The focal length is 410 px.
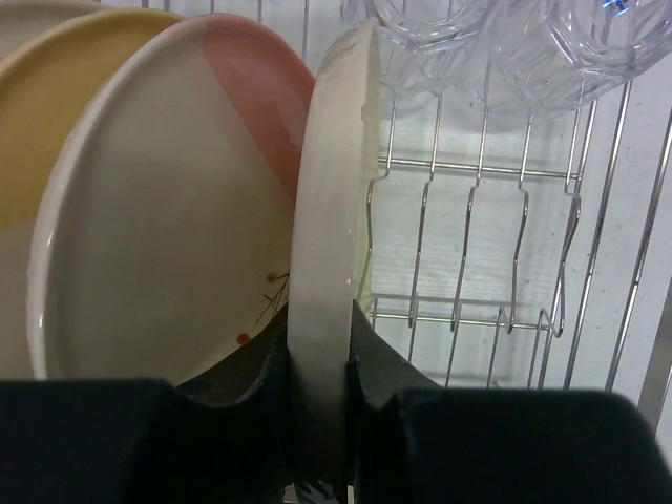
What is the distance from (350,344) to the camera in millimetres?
95

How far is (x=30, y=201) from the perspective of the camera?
0.126 m

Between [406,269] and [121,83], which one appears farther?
[406,269]

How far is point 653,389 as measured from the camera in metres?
0.337

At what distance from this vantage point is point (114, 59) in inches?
5.65

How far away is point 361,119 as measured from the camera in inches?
3.81

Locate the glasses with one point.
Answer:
(525, 42)

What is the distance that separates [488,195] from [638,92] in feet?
0.415

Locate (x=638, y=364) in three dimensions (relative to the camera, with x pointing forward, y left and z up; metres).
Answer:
(0.333, -0.244, -0.090)

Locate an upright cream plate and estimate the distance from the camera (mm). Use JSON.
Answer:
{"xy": [331, 226], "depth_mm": 93}

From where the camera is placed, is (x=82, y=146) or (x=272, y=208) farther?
(x=272, y=208)

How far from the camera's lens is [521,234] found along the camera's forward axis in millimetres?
308

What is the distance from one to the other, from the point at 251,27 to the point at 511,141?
208 mm

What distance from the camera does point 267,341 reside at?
98mm

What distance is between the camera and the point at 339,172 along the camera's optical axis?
9.5cm

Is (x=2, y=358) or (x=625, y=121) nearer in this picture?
(x=2, y=358)

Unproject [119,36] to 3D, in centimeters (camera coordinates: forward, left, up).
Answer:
(14.3, 7.9, 7.7)

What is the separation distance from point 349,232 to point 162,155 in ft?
0.228

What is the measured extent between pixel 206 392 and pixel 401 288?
25.6 centimetres
